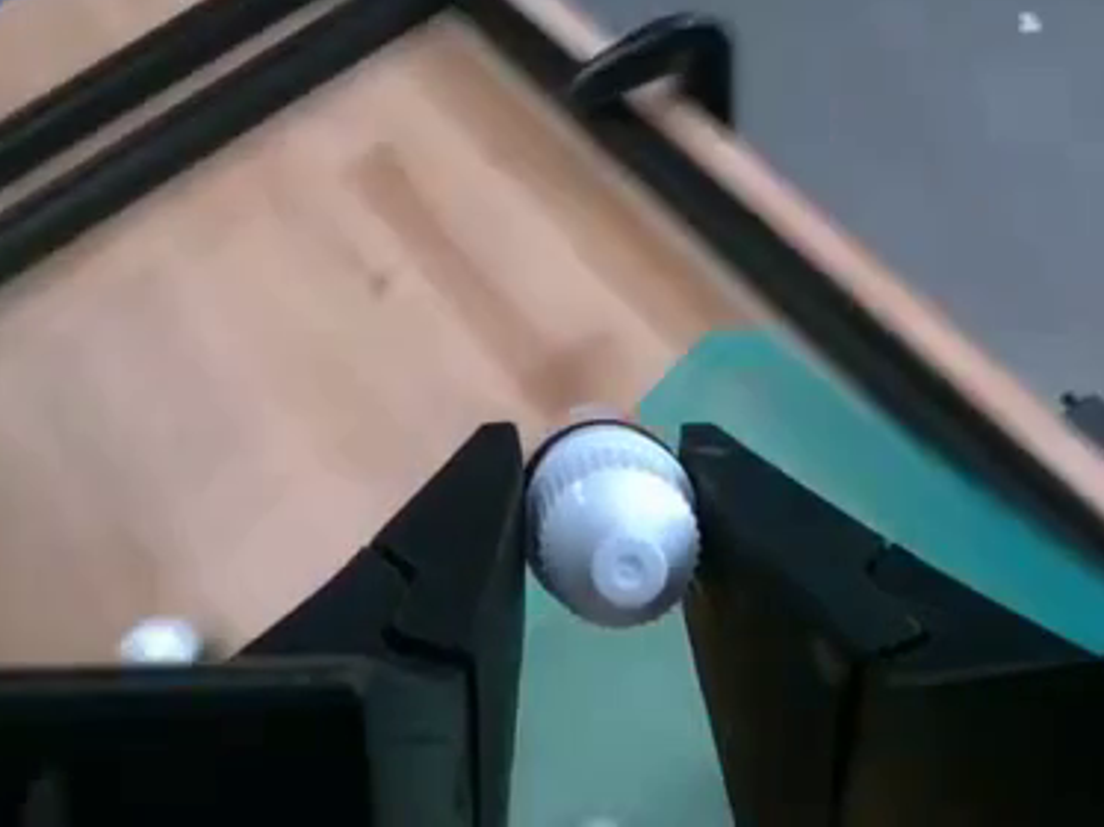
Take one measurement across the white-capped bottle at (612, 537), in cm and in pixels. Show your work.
Actual size ≈ 2.0 cm
Opposite edges: (612, 420), (612, 627)
Size in the image = 627 - 420 = 207 px
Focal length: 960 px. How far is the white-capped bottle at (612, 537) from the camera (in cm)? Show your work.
Depth = focal length · actual size / size in the image = 960 · 2.0 / 207 = 9.3 cm
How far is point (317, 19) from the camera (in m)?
0.46
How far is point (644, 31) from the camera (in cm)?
39.5
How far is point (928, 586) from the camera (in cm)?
6.7
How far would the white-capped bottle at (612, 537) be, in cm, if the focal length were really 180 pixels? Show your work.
Depth = focal length · actual size / size in the image = 180 · 2.0 / 207 = 1.7 cm
